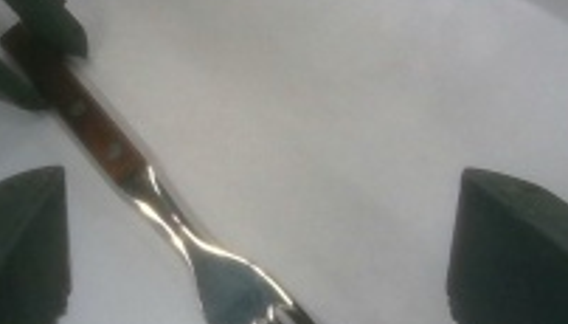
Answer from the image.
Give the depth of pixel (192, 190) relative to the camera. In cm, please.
20.7
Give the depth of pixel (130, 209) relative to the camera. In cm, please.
20.7
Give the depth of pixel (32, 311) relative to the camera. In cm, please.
7.8
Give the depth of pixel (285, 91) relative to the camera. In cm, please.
21.9
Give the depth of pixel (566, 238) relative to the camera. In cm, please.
8.1
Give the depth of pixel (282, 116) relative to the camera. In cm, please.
21.4
